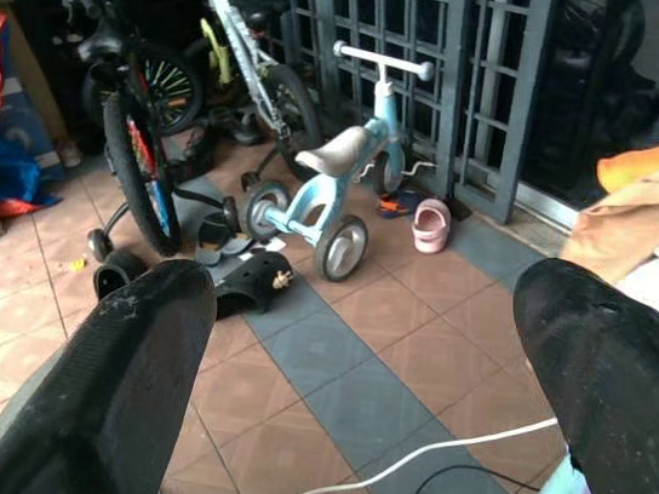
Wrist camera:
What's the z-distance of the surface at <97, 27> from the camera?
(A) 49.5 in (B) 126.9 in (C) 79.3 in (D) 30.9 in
(A) 49.5 in
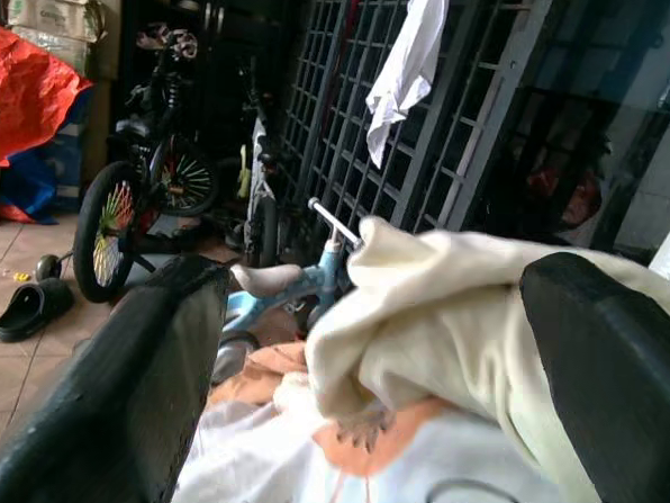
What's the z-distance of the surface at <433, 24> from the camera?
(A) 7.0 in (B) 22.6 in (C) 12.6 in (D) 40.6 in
(D) 40.6 in
